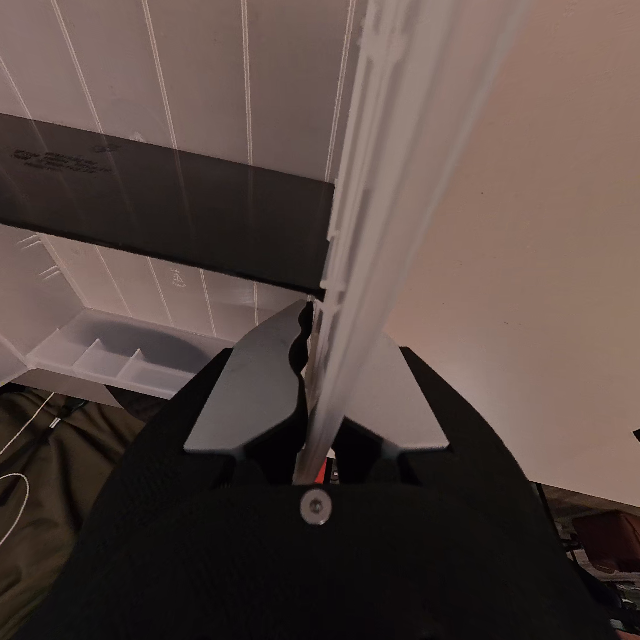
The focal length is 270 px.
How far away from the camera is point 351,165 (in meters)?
0.061

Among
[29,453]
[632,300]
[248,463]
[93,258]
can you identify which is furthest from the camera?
[29,453]

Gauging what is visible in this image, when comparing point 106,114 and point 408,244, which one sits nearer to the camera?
point 408,244

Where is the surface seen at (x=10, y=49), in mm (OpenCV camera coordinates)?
(-120, -105, 104)

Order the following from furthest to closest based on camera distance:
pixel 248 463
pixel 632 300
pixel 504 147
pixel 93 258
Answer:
pixel 93 258 → pixel 632 300 → pixel 504 147 → pixel 248 463

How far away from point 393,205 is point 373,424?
0.054 metres

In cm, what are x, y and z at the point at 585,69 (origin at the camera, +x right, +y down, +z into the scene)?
(8.2, -7.8, 8.3)

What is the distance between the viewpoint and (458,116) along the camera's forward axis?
3.2 centimetres

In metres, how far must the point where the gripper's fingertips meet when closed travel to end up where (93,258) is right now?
0.148

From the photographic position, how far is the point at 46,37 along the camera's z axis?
0.100 metres

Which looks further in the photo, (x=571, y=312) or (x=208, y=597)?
(x=571, y=312)

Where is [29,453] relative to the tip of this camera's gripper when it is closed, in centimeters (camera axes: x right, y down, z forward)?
(-41.3, 19.8, 23.8)

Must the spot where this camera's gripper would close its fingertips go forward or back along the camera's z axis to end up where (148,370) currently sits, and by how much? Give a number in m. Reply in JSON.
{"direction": "forward", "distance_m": 0.045}

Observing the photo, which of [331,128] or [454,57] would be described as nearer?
[454,57]

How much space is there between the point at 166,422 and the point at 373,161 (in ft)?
0.249

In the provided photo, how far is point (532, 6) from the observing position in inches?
3.00

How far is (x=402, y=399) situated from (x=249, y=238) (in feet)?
0.205

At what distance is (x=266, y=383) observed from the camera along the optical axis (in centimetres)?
8.2

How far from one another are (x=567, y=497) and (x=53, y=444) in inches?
108.57

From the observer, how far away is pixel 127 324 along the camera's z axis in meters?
0.203

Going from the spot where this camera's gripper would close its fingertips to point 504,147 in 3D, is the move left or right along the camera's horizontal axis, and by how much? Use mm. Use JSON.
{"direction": "right", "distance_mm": 70}

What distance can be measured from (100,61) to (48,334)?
17.3 cm

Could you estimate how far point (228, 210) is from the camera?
0.084 metres

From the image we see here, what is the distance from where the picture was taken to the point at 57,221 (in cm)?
6.6

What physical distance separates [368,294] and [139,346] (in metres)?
0.193

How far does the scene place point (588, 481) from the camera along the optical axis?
11.50 inches

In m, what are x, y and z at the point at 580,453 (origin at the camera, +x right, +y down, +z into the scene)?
(0.235, 0.121, 0.242)
